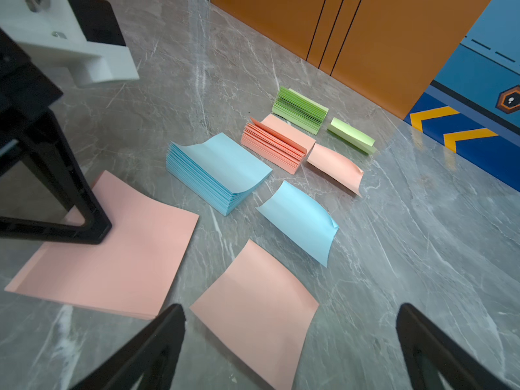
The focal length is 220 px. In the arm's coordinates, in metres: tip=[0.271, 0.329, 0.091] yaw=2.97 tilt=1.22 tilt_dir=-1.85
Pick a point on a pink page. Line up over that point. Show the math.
Pink page: at (255, 304)
Spot straight below the gripper: (260, 348)
Offset right in the image ≈ -0.007 m
Offset up in the image ≈ 0.026 m
Image right, in the arm's axes = (cos(yaw), sin(yaw)) = (cos(2.97), sin(2.97)) = (-0.985, 0.171)
Image up, in the arm's axes = (-sin(yaw), cos(yaw)) = (-0.171, -0.985)
Move = offset right × image right + offset up × image up = -0.007 × (-0.985, 0.171) + 0.026 × (-0.171, -0.985) = (0.002, -0.027) m
Target = tip + move = (0.271, 0.329) + (0.002, -0.027) = (0.273, 0.302) m
Distance to move = √(0.002² + (-0.027)²) = 0.027 m
Already lined up (within 0.02 m)? 0.027 ≥ 0.02, so no
